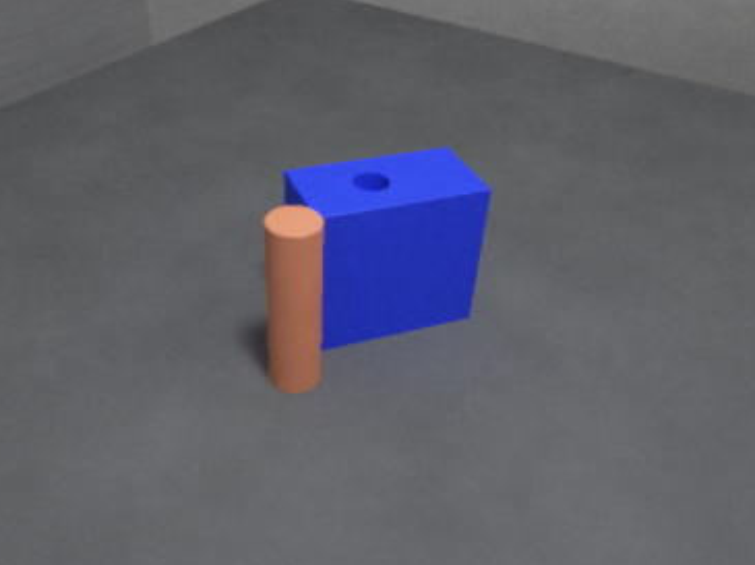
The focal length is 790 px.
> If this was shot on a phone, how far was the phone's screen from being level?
55°
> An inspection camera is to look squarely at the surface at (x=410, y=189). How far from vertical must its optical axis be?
0°
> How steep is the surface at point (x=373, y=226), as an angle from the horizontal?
90°
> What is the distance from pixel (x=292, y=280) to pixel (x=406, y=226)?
2in
